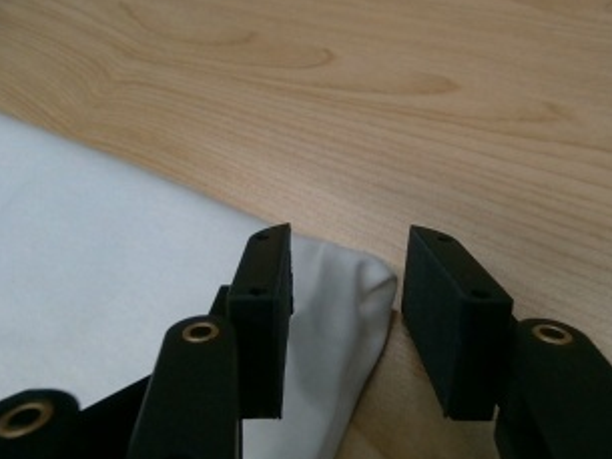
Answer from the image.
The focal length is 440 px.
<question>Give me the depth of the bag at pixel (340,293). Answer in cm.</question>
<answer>9.6cm.</answer>
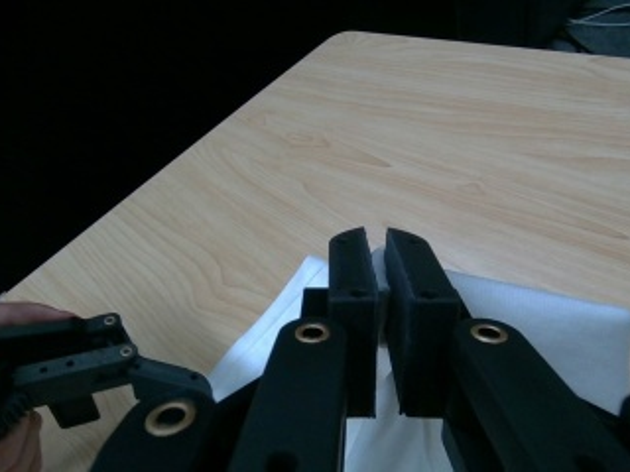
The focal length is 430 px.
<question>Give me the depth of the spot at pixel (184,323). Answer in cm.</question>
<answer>31.6cm.</answer>
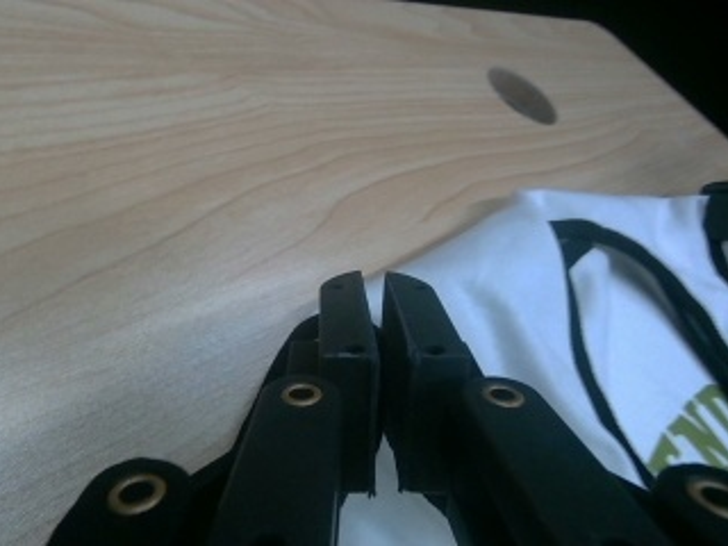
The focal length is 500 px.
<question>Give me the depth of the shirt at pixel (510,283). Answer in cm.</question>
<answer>18.4cm.</answer>
